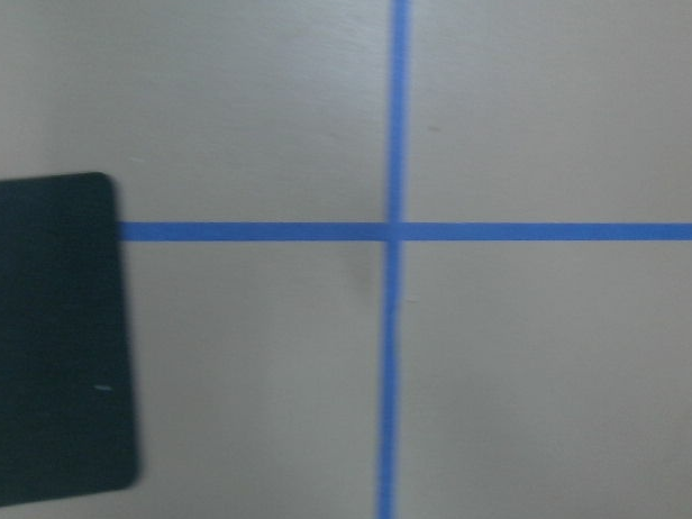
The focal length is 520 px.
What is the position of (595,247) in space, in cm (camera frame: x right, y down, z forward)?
(14.2, -0.7, 29.4)

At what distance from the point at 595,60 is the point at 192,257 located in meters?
0.25

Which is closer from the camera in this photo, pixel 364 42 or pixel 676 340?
pixel 364 42

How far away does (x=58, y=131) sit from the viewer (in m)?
0.26

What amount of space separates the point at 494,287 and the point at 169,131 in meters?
0.19

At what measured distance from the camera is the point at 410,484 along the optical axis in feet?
0.93

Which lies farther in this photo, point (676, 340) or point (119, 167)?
point (676, 340)

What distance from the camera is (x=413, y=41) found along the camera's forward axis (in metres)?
0.28

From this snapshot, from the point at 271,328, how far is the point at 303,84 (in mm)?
130

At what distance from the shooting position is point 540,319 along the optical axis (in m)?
0.29

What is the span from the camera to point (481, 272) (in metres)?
0.29

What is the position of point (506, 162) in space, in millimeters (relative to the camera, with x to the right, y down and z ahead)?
(89, -54, 286)

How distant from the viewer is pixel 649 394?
0.30 metres

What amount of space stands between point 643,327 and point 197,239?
0.26 meters

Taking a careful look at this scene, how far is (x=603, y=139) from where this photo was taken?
293 mm

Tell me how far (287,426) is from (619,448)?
19.2 cm

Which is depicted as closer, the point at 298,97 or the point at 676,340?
the point at 298,97

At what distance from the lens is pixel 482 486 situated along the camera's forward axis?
289 mm

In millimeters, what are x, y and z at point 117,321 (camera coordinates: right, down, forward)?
(-117, 32, 265)

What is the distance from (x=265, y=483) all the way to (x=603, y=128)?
27.1 centimetres

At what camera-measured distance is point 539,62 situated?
28.7 centimetres
